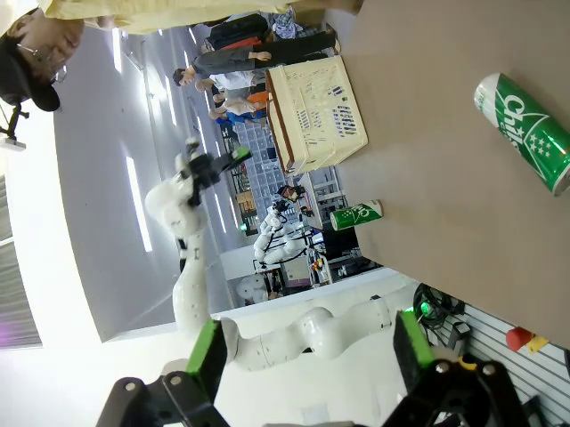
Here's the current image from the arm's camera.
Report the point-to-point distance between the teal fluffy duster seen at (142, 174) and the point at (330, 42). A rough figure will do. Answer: not in view
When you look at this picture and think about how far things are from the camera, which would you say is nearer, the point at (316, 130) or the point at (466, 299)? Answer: the point at (466, 299)
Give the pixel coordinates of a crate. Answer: (316, 116)
